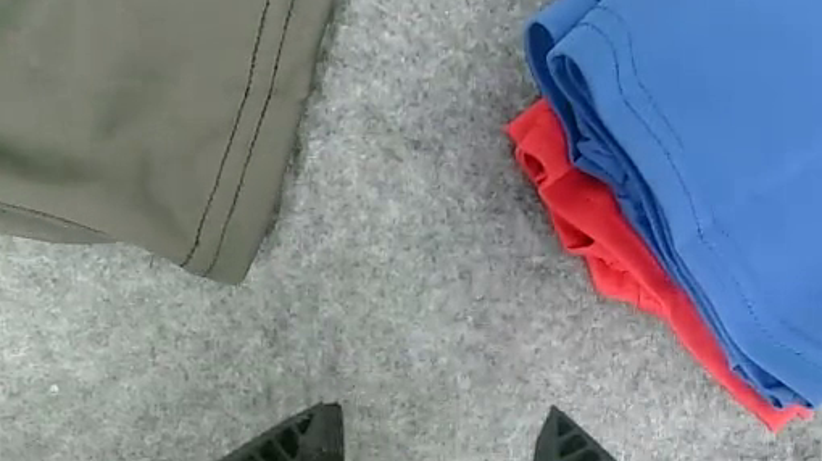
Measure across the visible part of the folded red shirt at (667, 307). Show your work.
True size ≈ 13.9 cm
Edges: (510, 122), (770, 429)
Size in pixels = √((770 - 510)² + (429 - 122)²) = 402 px
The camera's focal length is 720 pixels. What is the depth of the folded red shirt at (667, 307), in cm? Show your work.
Distance from the camera = focal length · true size / size in pixels = 720 · 13.9 / 402 = 24.9 cm
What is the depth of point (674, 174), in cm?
21.4
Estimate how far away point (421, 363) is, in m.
0.242
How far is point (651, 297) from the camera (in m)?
0.247
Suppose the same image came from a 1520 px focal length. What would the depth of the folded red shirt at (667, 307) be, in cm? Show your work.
Distance from the camera = focal length · true size / size in pixels = 1520 · 13.9 / 402 = 52.6 cm
